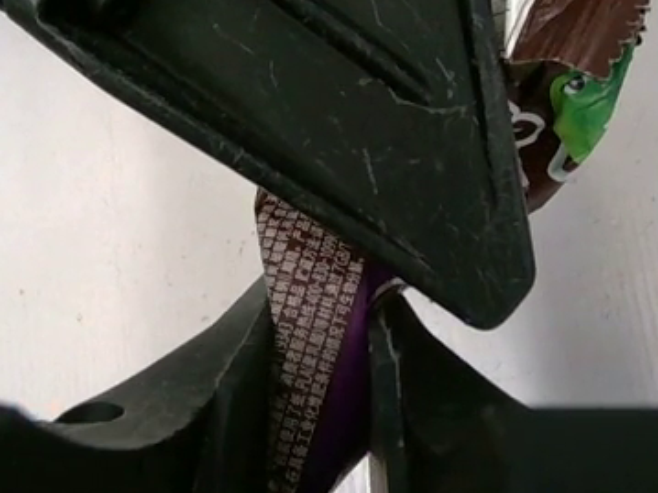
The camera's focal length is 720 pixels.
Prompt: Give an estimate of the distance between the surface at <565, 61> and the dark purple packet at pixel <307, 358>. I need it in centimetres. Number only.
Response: 6.2

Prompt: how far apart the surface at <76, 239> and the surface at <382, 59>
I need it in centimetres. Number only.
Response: 27.3

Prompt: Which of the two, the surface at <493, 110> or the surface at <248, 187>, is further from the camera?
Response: surface at <248, 187>

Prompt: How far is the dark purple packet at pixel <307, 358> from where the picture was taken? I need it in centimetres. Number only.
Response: 11.5

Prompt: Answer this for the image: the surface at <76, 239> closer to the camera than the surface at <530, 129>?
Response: No

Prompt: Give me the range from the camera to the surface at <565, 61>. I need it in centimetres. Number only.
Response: 11.0

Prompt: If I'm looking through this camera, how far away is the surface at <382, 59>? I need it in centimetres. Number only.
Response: 9.9

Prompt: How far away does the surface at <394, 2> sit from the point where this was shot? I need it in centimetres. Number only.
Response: 9.8

